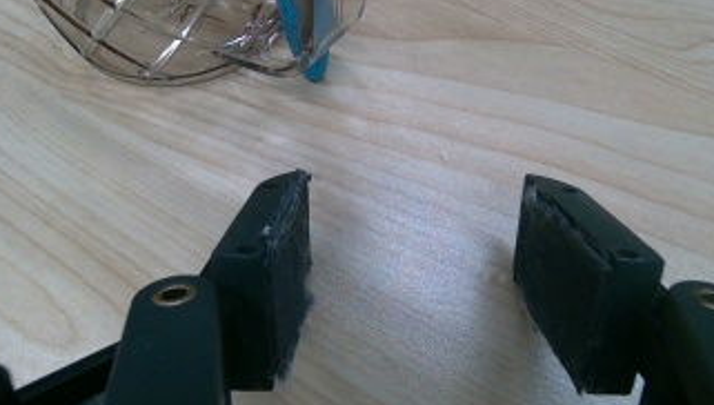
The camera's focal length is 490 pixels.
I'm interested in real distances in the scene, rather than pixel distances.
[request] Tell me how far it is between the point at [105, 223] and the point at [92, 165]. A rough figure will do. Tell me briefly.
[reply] It comes to 2 cm.
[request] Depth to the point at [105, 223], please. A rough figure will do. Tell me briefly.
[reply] The camera is 12 cm from the point at [105, 223].
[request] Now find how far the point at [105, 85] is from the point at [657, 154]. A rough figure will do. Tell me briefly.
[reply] Around 15 cm.
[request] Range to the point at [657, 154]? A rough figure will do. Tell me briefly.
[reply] Depth: 12 cm.
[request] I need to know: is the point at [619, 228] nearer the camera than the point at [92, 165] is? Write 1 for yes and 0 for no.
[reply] 1
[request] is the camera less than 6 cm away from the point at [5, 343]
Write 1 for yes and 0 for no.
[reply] 0
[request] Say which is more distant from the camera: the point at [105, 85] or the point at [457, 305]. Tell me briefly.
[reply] Looks like the point at [105, 85].
